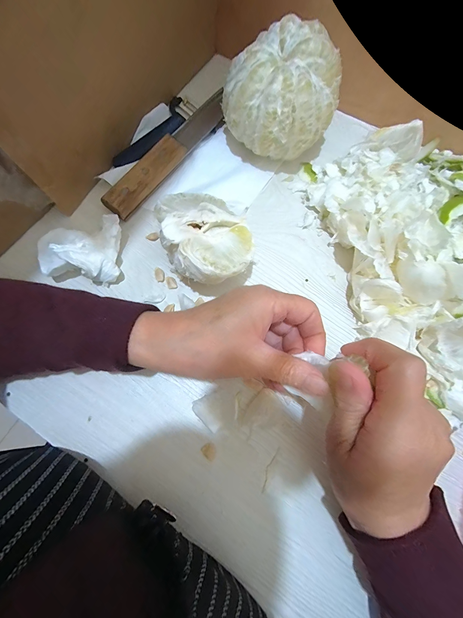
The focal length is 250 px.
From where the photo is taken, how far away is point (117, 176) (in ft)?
0.899

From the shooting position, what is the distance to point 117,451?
0.227 meters

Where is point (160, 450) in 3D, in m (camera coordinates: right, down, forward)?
(-0.064, 0.127, 0.228)

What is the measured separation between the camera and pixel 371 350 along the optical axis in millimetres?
145

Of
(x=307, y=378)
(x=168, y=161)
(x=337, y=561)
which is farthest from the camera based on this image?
(x=168, y=161)

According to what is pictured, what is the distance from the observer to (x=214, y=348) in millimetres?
164

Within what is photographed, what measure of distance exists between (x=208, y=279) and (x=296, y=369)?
0.104 metres

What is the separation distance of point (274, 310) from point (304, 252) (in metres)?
0.132

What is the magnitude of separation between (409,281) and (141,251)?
0.268 metres

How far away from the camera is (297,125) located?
247 millimetres

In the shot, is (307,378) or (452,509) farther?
(452,509)

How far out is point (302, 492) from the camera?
22.2 cm

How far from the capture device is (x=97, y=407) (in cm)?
23.5

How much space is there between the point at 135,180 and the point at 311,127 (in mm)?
188

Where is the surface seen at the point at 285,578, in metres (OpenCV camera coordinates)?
(0.043, 0.218, 0.206)

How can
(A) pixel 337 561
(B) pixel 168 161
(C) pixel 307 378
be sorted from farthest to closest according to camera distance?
(B) pixel 168 161 → (A) pixel 337 561 → (C) pixel 307 378

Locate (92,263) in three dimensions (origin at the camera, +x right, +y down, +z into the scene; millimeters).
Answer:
(-132, -43, 241)

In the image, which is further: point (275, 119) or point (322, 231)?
point (322, 231)

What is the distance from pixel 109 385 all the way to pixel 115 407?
0.022 metres

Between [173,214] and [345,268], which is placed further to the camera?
[345,268]

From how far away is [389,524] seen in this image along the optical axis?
149 mm

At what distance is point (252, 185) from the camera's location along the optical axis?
0.297 meters

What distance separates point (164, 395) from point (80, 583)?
0.123 m
